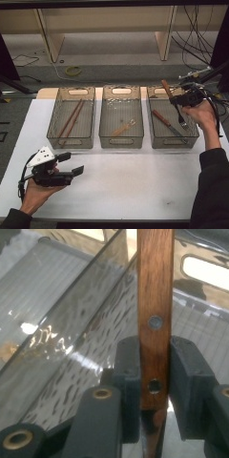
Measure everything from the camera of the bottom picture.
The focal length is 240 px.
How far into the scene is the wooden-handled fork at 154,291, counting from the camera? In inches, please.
3.2 in
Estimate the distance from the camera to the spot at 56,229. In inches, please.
12.6 in
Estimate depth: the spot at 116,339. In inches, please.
10.1 in
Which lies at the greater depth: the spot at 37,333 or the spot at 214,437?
the spot at 37,333
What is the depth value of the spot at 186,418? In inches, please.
2.8 in
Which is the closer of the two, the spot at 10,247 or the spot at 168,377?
the spot at 168,377
